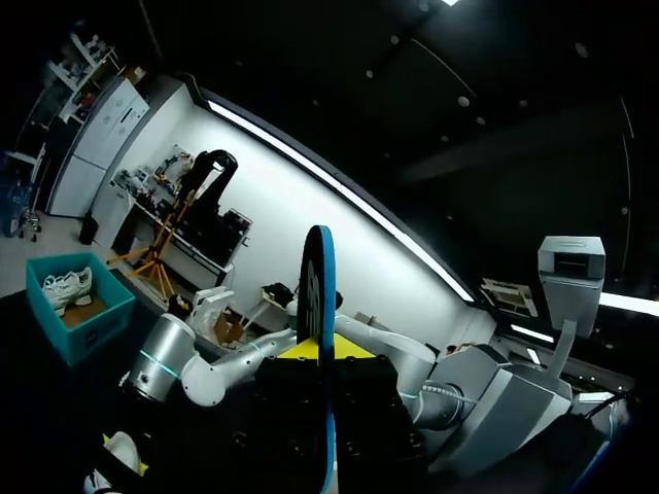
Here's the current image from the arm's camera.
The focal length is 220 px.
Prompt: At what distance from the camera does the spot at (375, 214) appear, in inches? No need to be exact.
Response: Depth: 126 in.

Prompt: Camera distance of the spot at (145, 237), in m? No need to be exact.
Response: I'd say 2.40 m.

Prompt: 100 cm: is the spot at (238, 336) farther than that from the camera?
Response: yes

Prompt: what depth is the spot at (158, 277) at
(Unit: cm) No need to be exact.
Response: Somewhere near 214 cm.

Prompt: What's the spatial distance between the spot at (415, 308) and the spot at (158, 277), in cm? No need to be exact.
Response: Straight line: 420 cm.

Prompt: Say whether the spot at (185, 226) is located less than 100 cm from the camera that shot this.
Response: no

